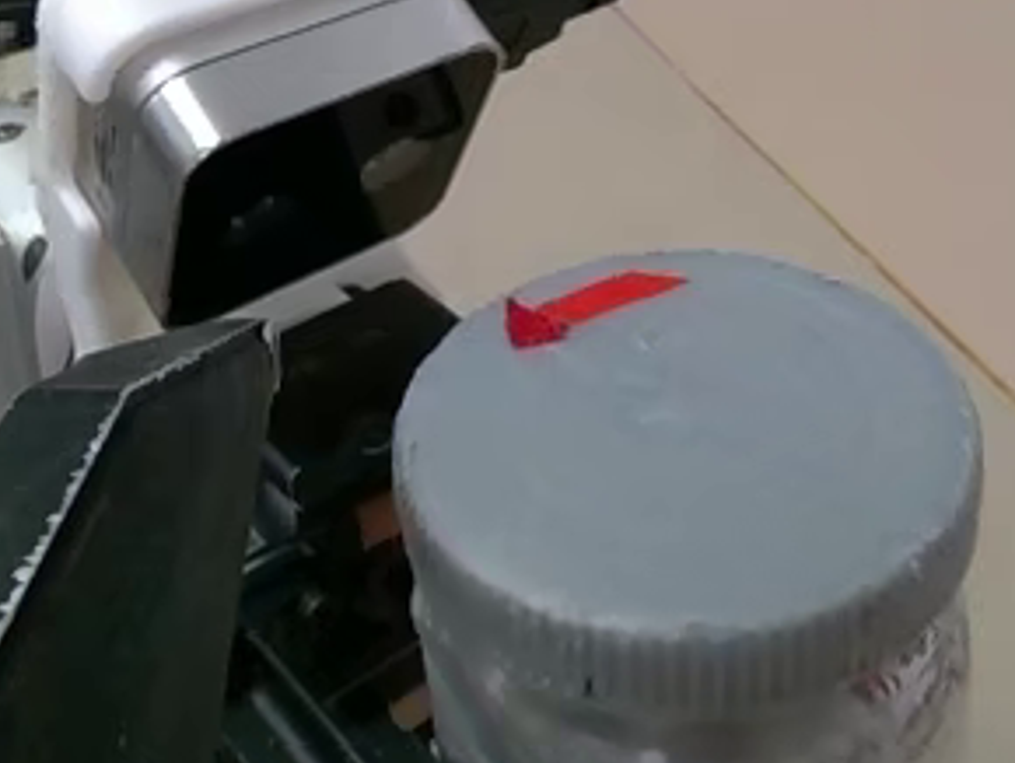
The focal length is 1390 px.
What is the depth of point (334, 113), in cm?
14.2
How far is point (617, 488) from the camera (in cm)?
10.5
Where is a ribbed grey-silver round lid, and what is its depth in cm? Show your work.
Pixel: (698, 505)
Endpoints: (397, 483), (978, 483)
Apparent size = 978 - 397 = 581 px
Actual size ~ 4.4 cm
Depth = focal length * actual size / apparent size = 1390 * 4.4 / 581 = 10.5 cm
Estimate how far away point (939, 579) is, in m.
0.100
